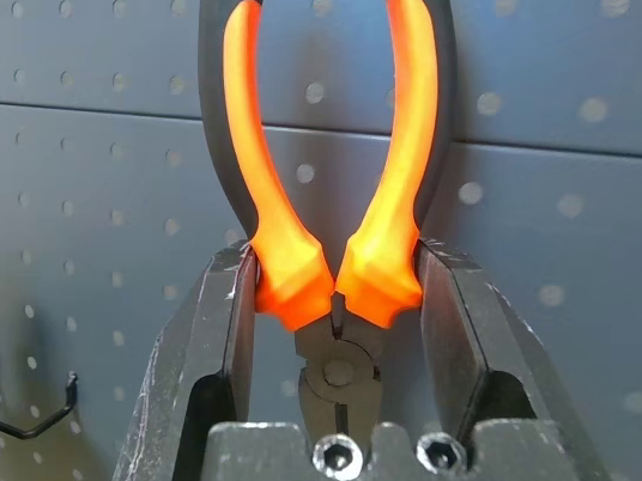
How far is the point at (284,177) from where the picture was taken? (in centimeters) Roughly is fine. About 15cm from the camera.
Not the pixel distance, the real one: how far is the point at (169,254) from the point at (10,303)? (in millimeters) Around 94mm.
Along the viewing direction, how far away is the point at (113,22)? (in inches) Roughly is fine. About 6in from the camera.
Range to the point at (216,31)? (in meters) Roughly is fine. About 0.11m from the camera.
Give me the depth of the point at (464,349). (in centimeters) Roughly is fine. Somewhere near 10cm.
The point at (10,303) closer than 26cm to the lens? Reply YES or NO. YES
